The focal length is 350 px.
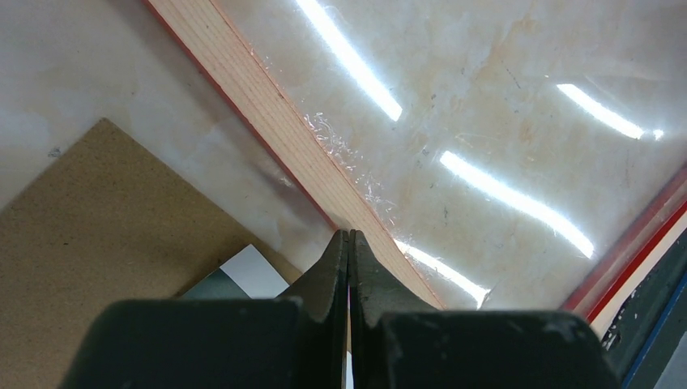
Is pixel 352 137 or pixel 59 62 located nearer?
pixel 59 62

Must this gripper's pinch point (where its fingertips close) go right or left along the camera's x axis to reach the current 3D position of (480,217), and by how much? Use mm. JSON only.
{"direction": "right", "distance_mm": 79}

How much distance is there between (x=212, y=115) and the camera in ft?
0.452

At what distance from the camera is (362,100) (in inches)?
6.41

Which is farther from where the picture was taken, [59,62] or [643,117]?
[643,117]

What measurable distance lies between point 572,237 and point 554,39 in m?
0.138

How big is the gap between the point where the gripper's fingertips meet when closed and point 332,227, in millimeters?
10

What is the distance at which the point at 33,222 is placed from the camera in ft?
0.396

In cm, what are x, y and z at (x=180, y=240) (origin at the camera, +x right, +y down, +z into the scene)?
(-6.8, 1.9, 14.1)

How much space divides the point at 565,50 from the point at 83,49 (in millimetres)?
243

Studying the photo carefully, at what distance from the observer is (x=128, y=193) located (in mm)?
130

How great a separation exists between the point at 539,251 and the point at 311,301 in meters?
0.217

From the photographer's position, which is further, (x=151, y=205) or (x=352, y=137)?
(x=352, y=137)

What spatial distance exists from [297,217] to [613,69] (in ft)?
0.765

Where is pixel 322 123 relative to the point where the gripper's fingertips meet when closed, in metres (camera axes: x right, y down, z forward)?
(-0.012, -0.051, 0.008)

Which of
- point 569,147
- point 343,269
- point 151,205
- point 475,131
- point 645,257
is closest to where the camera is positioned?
point 343,269

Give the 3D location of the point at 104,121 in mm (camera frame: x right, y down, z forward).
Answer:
(-87, -26, 123)

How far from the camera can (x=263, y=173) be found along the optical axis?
15.1 cm

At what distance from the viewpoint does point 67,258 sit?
4.98 inches

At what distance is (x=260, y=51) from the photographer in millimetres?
140

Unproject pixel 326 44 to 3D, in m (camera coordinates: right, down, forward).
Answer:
(-0.010, -0.064, 0.150)

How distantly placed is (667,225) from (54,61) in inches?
16.23

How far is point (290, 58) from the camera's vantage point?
0.146 metres

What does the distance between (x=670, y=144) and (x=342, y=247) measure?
31.2 centimetres

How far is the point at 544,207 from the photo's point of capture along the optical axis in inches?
9.17

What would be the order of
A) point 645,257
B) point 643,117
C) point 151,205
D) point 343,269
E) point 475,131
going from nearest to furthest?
point 343,269
point 151,205
point 475,131
point 643,117
point 645,257

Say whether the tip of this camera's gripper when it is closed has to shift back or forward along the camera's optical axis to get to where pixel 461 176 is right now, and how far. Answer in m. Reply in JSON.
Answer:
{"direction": "forward", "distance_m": 0.048}
